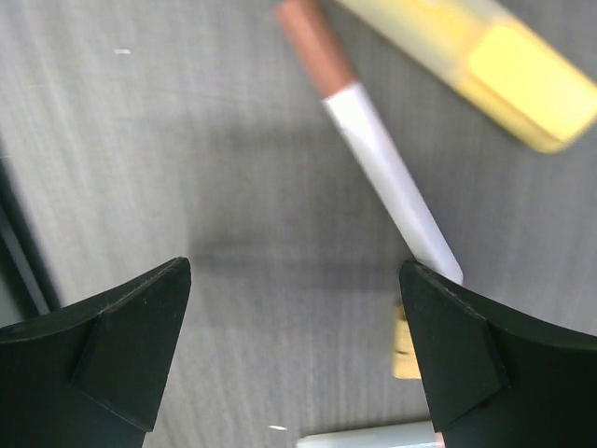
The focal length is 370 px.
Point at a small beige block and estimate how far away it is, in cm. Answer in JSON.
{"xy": [402, 351], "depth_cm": 15.3}
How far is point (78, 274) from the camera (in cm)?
16.3
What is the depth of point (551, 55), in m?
0.10
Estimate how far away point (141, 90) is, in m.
0.13
